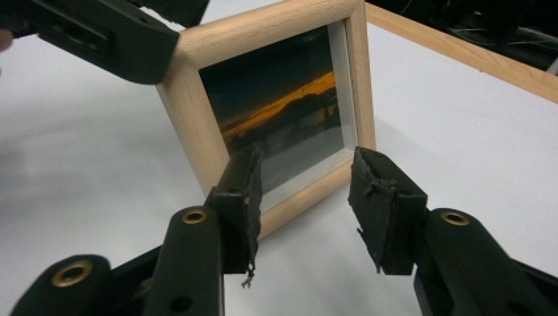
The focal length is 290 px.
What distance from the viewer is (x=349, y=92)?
0.176 meters

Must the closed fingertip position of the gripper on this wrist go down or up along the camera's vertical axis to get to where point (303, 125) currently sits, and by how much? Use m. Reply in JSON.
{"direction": "up", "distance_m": 0.026}

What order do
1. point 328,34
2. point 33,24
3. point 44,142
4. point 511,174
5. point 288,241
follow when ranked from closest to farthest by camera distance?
point 33,24
point 328,34
point 288,241
point 511,174
point 44,142

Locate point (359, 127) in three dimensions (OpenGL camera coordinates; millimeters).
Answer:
(52, 20, -184)

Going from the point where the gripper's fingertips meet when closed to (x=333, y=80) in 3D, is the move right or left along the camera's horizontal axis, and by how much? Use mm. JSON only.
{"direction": "right", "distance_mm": 24}

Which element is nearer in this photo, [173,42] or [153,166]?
[173,42]

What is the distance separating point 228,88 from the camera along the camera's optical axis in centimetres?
13.7

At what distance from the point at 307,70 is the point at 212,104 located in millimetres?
58

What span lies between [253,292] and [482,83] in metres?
0.303

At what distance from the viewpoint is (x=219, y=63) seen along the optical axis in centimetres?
11.9

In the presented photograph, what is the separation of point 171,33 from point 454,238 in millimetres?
100

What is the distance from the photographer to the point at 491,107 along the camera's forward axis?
26.9 cm

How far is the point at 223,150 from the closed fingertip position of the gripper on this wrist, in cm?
4.2

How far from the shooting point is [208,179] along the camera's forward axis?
0.137m

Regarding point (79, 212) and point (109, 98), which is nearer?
point (79, 212)

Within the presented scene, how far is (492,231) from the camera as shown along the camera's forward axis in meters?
0.187

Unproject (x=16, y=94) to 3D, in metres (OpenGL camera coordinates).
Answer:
(-0.260, 0.063, -0.282)

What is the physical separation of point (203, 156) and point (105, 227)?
0.368ft

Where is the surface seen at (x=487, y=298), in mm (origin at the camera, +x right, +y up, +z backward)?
(33, -22, -44)

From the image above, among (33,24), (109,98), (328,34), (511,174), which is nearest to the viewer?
(33,24)

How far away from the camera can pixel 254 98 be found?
14.7 centimetres

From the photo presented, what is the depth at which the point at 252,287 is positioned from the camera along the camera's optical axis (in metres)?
0.165

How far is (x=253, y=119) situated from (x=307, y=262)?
3.66 inches

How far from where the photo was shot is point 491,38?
1472 mm

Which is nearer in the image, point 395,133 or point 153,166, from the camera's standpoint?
point 153,166

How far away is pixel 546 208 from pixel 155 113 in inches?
12.44

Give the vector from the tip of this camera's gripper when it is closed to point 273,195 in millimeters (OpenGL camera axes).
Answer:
(-12, -16, -60)
